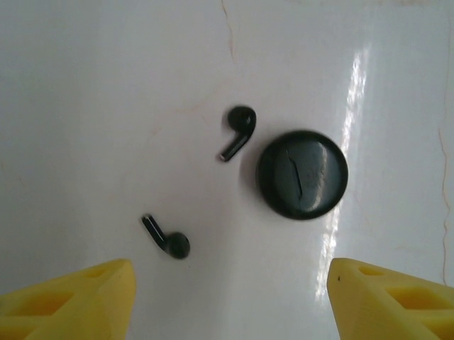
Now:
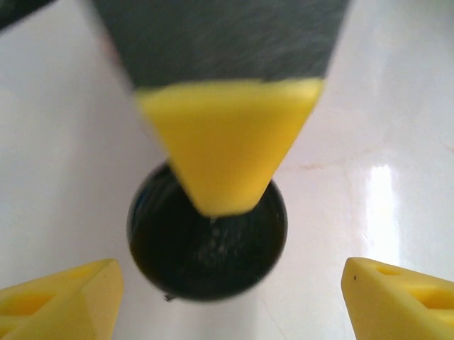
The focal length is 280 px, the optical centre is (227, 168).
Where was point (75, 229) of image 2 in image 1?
[79, 69]
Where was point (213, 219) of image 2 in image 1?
moved
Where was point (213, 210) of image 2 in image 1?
moved
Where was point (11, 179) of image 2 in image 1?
out of view
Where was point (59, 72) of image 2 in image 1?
out of view
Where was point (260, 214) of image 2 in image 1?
moved
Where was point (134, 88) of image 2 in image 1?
moved
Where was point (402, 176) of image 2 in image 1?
out of view
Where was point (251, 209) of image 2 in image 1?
moved
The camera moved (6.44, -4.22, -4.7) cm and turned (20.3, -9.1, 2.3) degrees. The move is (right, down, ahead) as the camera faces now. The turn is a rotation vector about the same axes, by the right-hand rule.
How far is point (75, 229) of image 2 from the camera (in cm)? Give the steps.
Same point in image 1: (79, 69)
Lens distortion: small
Without the rotation = (79, 69) rotated by (-20.3, 9.1, -2.3) degrees = (137, 179)
Disparity in x = 137 − 75 = 62 px
Pixels from centre = 137 − 227 = -90 px
Depth = (focal length × move right − pixels from centre × move ahead) ÷ disparity = (280 × 6.44 − (-90) × (-4.7)) ÷ 62 = (1803.2 − 423) ÷ 62 = 1380.2 ÷ 62 = 22.3 cm
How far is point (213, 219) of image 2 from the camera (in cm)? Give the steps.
Same point in image 1: it moved, so can't triangulate
Depth ≈ 8.0 cm
